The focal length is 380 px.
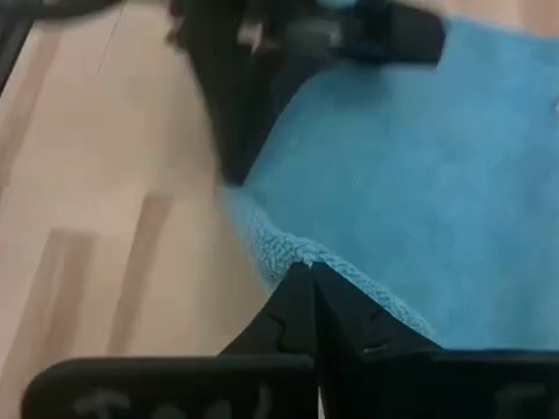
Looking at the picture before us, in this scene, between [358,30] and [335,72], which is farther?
[335,72]

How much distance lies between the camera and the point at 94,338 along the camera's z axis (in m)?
0.173

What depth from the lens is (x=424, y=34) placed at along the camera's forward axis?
7.98 inches

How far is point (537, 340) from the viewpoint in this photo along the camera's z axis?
18.3 centimetres

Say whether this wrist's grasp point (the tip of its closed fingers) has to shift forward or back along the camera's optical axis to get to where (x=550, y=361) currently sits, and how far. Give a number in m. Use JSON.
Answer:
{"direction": "back", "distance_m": 0.074}

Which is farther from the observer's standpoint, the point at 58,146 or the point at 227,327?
the point at 58,146

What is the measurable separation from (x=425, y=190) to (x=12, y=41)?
0.262 metres

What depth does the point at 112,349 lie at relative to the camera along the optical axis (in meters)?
0.172

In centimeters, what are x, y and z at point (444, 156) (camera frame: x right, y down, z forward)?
(9.4, -3.0, 21.7)

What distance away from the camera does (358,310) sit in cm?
7.5

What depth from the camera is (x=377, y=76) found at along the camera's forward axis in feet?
0.749

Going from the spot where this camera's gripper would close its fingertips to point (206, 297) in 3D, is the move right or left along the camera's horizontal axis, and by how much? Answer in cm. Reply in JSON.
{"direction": "left", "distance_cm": 4.3}

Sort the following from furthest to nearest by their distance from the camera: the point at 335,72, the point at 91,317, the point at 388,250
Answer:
the point at 335,72 > the point at 388,250 > the point at 91,317

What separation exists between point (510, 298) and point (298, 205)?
0.382 feet

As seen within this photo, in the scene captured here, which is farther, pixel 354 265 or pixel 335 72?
pixel 335 72

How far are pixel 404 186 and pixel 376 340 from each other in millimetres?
159

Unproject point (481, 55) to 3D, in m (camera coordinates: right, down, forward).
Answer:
(0.129, -0.099, 0.243)

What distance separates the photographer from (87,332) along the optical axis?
0.174 meters

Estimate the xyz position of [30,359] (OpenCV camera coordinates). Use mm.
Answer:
(-114, 68, 168)

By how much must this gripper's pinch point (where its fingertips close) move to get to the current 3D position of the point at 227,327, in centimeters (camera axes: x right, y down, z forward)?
(-3.2, 3.7, 6.9)

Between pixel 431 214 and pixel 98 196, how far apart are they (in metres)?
0.178

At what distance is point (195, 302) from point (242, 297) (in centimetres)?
2.3

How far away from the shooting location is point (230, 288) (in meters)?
0.185

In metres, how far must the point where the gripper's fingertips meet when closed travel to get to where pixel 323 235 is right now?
0.090

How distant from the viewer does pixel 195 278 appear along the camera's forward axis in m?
0.185

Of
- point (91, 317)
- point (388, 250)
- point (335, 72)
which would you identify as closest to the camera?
point (91, 317)

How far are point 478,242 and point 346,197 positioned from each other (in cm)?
7.3
